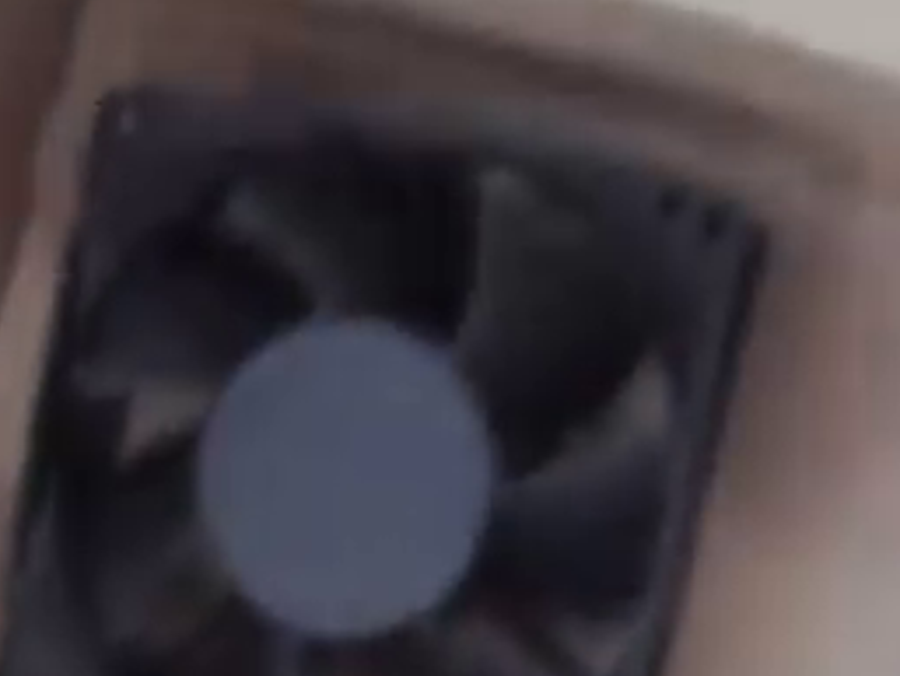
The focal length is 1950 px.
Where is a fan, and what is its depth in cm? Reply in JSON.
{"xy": [383, 387], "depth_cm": 25.5}
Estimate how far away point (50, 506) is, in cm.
27.3
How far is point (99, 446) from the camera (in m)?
0.273
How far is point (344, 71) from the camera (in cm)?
27.9
